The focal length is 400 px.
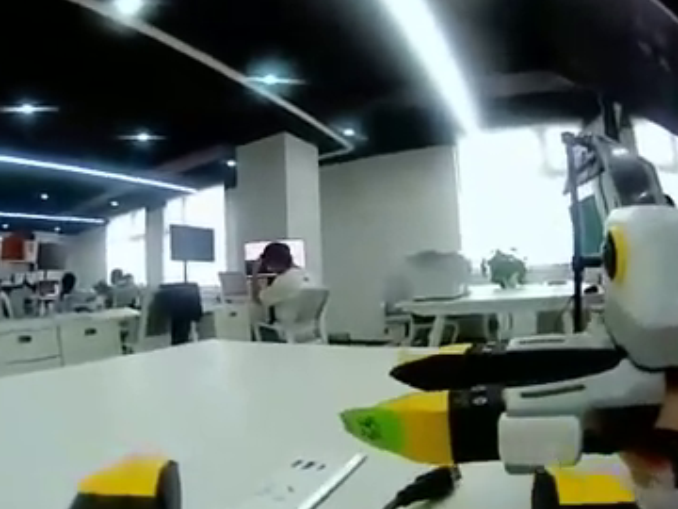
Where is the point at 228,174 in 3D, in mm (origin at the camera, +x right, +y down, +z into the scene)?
(-1740, -1277, 6055)

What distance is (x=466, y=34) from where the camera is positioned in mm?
2929

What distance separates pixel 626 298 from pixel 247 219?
4704 millimetres

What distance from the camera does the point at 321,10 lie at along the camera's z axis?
267.4 cm

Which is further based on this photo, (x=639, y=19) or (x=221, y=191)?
(x=221, y=191)

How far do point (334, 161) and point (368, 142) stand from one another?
84.1 centimetres

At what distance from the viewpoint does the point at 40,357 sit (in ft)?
5.040

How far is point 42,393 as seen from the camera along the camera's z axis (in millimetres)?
427

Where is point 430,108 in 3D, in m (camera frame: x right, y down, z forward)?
(1.050, -1.707, 4.332)

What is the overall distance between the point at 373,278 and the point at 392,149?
1.823m

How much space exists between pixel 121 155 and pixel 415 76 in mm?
3939

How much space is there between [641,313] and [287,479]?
238mm

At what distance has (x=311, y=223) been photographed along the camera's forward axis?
4789 mm

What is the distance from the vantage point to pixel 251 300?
11.210ft

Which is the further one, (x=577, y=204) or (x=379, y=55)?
(x=379, y=55)

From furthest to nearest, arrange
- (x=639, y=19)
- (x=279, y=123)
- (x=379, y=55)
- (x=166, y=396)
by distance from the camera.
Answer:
(x=279, y=123) > (x=379, y=55) > (x=639, y=19) > (x=166, y=396)

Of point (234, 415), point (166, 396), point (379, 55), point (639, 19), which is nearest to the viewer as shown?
point (234, 415)

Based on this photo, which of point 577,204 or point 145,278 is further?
point 145,278

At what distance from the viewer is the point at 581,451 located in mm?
123

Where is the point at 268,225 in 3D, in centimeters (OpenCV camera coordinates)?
(-80.6, -33.7, 450.6)

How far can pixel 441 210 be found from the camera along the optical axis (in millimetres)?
5088

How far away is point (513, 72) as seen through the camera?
3402 millimetres

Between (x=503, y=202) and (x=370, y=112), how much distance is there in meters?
1.978
